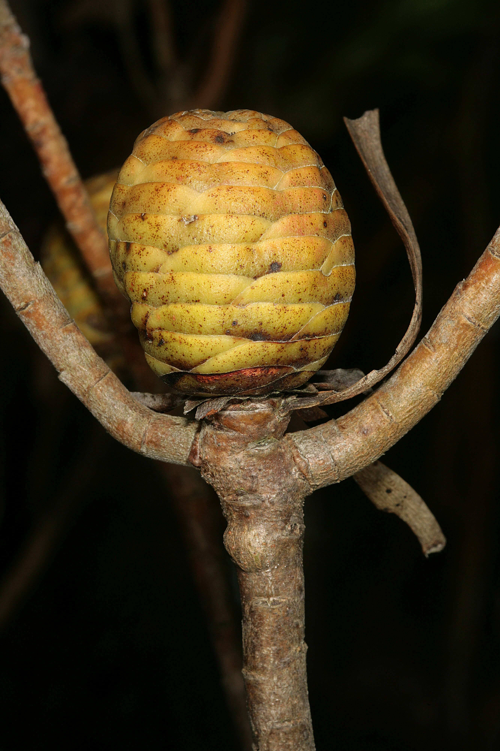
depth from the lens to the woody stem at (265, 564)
around 5.2 inches

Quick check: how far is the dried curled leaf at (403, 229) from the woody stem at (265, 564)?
around 1.7 inches

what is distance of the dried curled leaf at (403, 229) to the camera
around 5.2 inches

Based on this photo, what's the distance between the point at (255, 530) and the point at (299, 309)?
around 1.1 inches

